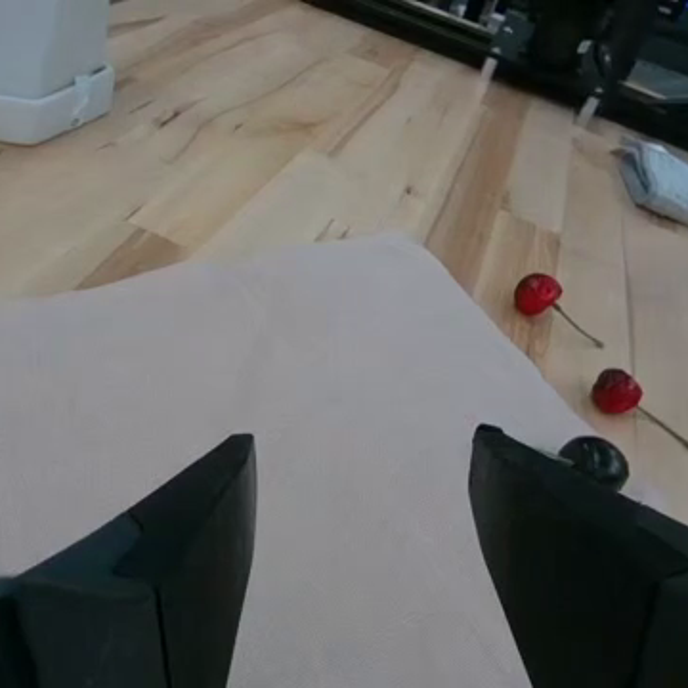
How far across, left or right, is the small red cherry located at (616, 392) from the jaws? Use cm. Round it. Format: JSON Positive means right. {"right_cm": 13}
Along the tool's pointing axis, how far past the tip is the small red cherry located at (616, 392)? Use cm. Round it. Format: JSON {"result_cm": 16}
